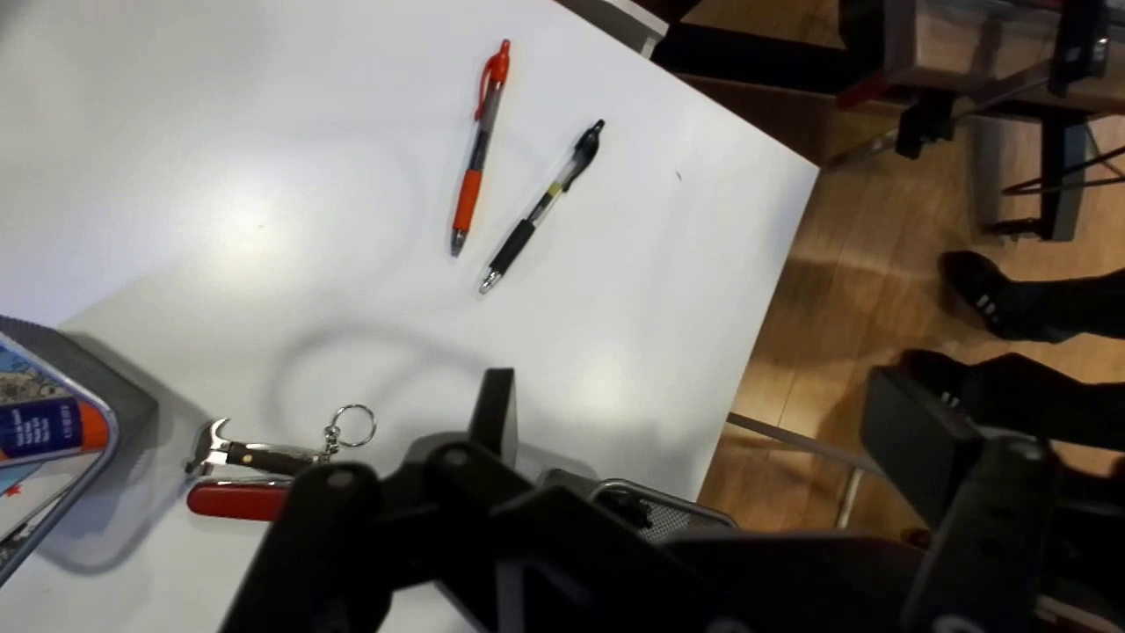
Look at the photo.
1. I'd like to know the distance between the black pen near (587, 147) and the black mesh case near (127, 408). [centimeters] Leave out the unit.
30.3
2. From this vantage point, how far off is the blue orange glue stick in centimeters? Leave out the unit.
28.0
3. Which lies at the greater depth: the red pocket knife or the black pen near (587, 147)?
black pen
